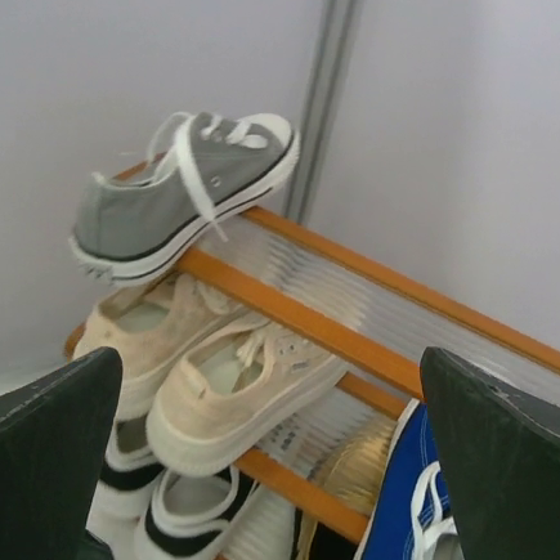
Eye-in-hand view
> What distance lies between the grey sneaker at [135, 225] and the tips of the gripper?
(A) 19.7 centimetres
(B) 33.4 centimetres
(A)
> Is the blue sneaker at [410, 551] leftward or rightward of the gripper?
(A) left
(B) right
(B)
